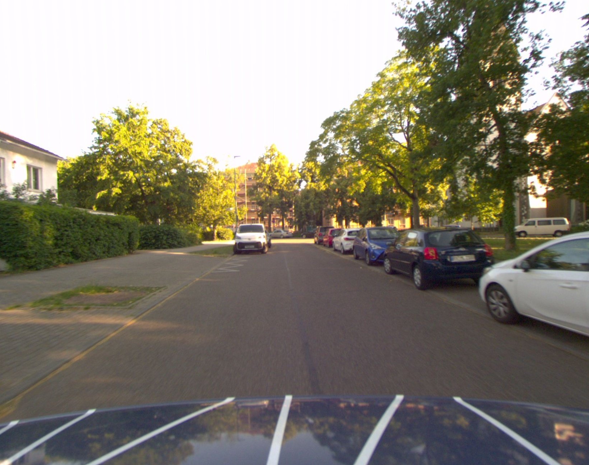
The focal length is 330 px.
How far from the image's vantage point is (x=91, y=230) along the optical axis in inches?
605

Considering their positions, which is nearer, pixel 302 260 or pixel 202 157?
pixel 302 260

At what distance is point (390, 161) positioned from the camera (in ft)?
79.7

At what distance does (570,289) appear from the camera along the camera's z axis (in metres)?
3.87

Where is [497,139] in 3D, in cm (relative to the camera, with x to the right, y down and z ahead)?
(880, -406, 1442)

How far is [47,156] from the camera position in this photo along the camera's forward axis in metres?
19.5

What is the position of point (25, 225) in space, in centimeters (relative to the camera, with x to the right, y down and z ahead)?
(-935, -24, 1119)

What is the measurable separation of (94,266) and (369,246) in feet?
38.2

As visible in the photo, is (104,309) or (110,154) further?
(110,154)

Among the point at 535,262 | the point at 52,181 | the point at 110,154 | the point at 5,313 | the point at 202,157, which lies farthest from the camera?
the point at 202,157

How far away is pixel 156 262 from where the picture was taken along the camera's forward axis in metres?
15.6

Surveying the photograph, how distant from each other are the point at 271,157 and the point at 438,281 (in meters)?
56.3

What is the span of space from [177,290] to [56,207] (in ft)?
32.5

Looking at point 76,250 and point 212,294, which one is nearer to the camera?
point 212,294

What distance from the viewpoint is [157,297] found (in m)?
7.96

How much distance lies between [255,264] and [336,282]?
605 cm

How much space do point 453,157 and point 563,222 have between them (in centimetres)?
2812

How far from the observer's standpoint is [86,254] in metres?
15.0

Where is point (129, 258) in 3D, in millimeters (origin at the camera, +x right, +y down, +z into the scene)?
(-9018, 1424, 17665)

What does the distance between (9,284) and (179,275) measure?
16.0ft

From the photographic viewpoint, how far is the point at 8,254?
11093 millimetres

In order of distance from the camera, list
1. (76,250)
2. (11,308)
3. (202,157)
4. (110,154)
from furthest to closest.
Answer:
(202,157) > (110,154) > (76,250) > (11,308)

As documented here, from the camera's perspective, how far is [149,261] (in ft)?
53.7
